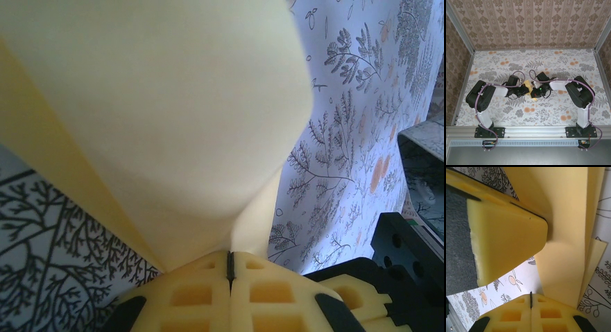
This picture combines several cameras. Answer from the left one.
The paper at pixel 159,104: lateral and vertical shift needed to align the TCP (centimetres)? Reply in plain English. Go 1.7 cm to the left and 5.8 cm up.
